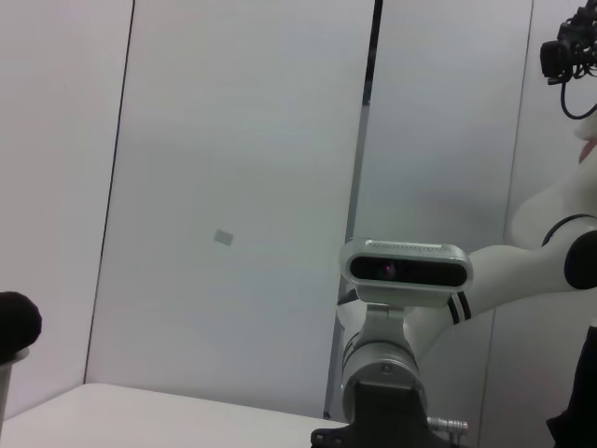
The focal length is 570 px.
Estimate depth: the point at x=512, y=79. 129.8 cm.
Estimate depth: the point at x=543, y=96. 129.2 cm.
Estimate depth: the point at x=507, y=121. 129.1 cm.
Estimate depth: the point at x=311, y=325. 84.4 cm.
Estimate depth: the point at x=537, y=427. 128.8 cm.
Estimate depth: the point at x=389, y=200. 129.3 cm.
